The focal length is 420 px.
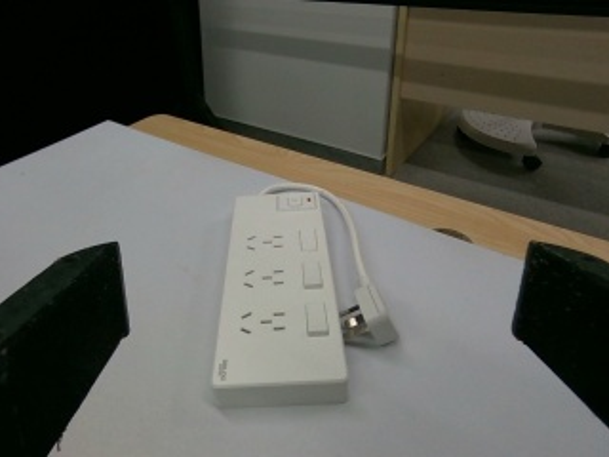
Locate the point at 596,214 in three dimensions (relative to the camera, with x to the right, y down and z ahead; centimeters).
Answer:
(100.1, -4.9, 147.0)

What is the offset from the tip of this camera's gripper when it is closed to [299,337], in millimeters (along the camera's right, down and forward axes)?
(-6, 67, 167)

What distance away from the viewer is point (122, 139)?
0.597 meters

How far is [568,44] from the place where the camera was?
3.903ft

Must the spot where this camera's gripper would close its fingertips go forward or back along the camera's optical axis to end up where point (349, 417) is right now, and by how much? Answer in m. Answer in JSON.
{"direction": "forward", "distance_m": 0.147}

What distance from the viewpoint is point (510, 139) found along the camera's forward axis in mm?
1725

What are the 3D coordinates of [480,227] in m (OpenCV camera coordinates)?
(0.184, -0.001, 0.443)

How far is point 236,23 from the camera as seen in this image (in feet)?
5.530

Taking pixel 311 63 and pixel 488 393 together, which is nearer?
pixel 488 393

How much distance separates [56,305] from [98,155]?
0.566 m

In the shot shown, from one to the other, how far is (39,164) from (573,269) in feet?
2.081

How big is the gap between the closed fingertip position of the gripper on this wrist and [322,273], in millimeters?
217

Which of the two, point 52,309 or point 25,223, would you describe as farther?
point 25,223

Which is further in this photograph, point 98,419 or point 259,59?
point 259,59

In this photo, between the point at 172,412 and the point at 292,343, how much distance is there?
0.089m

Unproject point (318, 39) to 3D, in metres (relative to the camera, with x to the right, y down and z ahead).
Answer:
(0.051, -0.704, 1.537)

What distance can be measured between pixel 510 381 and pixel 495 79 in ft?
4.199

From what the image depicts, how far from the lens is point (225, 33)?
1740 mm

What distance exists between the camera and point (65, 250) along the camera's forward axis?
1.303 ft

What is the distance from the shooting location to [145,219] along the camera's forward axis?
435 mm

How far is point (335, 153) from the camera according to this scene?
5.837 feet

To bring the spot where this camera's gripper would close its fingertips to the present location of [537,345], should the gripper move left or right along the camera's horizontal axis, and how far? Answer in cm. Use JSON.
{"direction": "right", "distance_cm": 4.8}

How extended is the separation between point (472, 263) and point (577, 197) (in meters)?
1.462

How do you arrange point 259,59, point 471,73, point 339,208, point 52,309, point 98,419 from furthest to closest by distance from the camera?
point 259,59 > point 471,73 > point 339,208 > point 98,419 > point 52,309

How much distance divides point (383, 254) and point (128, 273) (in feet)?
0.764

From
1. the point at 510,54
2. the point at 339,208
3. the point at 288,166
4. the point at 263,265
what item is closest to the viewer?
the point at 263,265

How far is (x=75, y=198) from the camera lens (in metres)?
0.474
